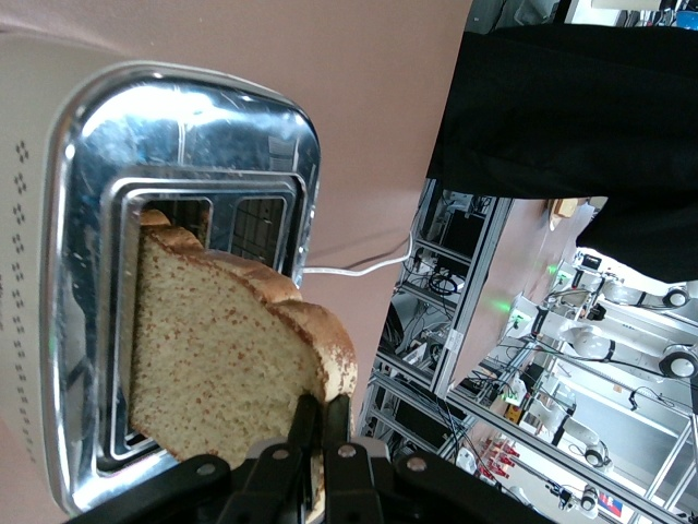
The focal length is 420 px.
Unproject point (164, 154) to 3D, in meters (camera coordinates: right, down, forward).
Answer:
(-0.079, -0.046, 0.176)

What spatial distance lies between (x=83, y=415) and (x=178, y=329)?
0.07 meters

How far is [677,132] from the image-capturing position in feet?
2.58

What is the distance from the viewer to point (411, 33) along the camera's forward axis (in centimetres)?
57.5

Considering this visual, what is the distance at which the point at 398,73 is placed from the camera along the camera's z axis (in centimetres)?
58.7

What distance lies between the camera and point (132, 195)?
0.564ft

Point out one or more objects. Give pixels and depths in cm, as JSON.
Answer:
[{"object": "bread", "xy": [229, 372], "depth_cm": 17.1}, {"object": "toaster", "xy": [65, 197], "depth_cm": 15.5}]

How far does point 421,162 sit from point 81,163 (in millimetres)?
636

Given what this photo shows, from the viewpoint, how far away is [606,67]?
813 millimetres

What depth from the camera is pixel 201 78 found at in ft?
0.60

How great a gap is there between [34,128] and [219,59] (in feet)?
0.82

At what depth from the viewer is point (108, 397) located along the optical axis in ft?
0.65

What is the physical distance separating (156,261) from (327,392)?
0.301 ft

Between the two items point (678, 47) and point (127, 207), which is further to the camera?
point (678, 47)

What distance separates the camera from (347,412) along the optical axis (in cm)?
14.4

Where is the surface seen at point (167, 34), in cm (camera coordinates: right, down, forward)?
(-14.5, -18.0, 32.8)

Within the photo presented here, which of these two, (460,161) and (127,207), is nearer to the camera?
(127,207)
